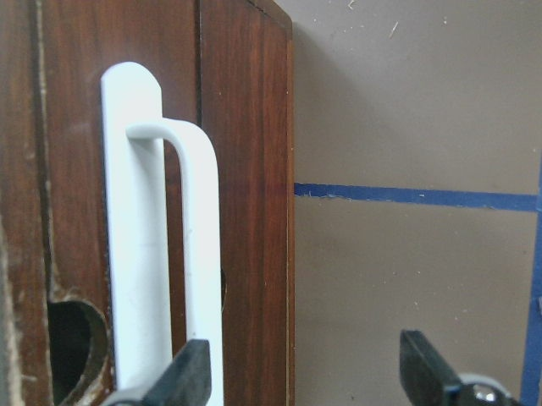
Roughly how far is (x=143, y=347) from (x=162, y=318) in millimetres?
13

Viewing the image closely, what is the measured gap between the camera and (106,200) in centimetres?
13.9

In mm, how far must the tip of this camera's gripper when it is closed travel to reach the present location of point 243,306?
75

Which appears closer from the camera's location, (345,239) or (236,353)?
(236,353)

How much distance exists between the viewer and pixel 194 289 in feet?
0.445

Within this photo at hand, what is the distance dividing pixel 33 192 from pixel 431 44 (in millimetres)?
233

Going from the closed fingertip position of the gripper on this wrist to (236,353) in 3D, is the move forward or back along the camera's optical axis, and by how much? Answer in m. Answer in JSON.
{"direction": "forward", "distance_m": 0.064}

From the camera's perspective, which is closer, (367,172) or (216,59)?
(216,59)

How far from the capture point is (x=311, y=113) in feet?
0.927

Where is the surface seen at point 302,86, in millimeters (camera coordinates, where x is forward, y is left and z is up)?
(284, -22, 85)

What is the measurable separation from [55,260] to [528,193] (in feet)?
0.789

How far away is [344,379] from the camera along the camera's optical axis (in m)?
0.287

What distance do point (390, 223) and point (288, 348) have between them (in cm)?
11.9

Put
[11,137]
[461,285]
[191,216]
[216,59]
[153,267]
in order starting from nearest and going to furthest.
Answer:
[11,137], [191,216], [153,267], [216,59], [461,285]

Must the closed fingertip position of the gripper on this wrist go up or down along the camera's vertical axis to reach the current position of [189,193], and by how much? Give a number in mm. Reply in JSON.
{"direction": "up", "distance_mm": 62}

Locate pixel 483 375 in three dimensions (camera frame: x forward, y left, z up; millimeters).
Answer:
(244, -132, -107)

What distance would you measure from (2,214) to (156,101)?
6.8 cm

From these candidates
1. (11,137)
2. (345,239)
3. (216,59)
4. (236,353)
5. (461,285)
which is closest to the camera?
(11,137)

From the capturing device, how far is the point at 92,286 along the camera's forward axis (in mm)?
135

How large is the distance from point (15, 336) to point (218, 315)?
0.204 ft

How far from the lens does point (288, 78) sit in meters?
0.276

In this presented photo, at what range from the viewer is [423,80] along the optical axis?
0.247 m

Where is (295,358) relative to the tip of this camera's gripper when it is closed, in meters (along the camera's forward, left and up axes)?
(0.143, -0.005, -0.061)

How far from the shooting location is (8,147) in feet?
0.360

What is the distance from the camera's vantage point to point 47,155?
119mm

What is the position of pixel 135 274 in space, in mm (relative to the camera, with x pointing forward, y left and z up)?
(148, 51, -26)

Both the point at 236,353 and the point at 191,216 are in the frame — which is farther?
the point at 236,353
